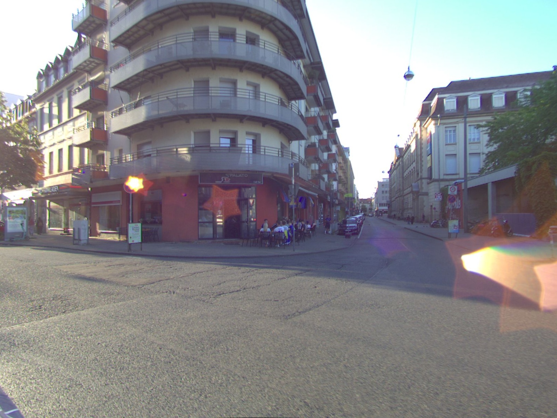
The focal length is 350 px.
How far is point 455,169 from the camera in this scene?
2301 inches

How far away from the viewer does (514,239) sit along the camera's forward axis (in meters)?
23.2

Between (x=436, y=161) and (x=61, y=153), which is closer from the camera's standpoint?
(x=61, y=153)

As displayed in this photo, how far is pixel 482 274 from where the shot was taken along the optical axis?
974 centimetres

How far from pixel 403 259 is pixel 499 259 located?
13.2 ft

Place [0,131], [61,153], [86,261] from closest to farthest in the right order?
[86,261]
[0,131]
[61,153]

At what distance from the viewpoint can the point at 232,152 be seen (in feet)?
58.7

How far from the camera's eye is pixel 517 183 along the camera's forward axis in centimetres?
2796

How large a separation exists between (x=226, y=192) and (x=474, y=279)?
13.8 meters

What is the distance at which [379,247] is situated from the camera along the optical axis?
1911 cm

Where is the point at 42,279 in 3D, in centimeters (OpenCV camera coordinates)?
(-614, 178, 870)

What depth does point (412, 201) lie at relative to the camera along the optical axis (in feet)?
261

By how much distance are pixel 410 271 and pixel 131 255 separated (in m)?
11.1

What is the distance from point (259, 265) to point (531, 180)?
2001 centimetres

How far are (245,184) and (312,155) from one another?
14.6m

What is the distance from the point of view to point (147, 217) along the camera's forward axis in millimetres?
22155

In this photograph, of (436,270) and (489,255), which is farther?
(489,255)

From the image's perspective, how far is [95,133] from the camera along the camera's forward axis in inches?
924

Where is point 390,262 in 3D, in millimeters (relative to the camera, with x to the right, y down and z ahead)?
(3892, 1804, 12347)

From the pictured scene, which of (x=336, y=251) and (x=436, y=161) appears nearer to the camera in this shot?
(x=336, y=251)

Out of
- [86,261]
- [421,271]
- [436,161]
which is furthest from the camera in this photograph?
[436,161]

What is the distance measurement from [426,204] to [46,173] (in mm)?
58589

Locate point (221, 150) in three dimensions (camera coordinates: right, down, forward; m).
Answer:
(-2.94, -2.91, 17.73)
